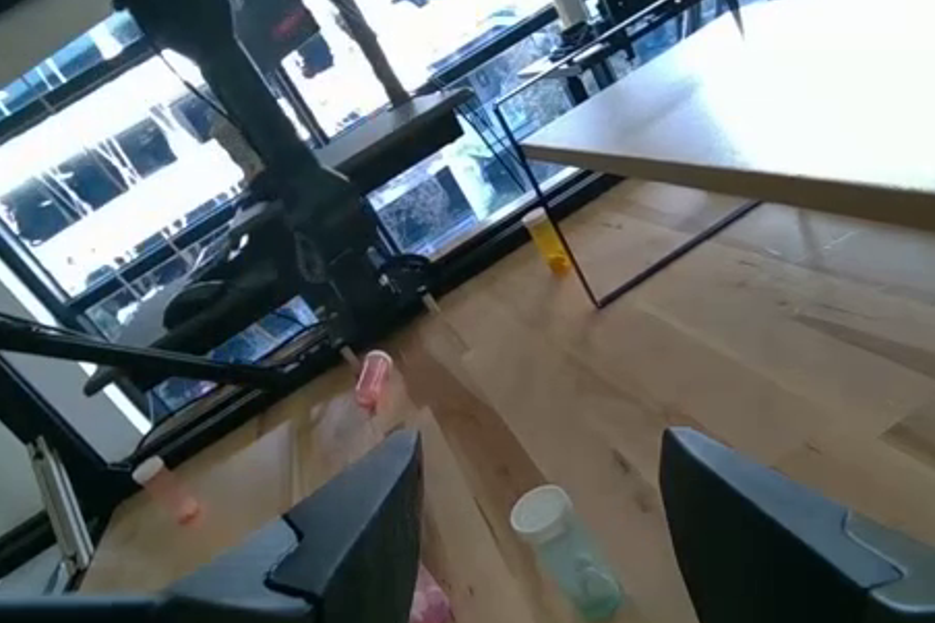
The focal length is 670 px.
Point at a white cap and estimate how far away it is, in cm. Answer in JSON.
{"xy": [543, 512], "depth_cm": 28.4}
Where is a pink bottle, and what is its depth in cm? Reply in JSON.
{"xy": [152, 475], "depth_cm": 59.0}
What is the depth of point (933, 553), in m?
0.065
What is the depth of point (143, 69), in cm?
321.7
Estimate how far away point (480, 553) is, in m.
0.376
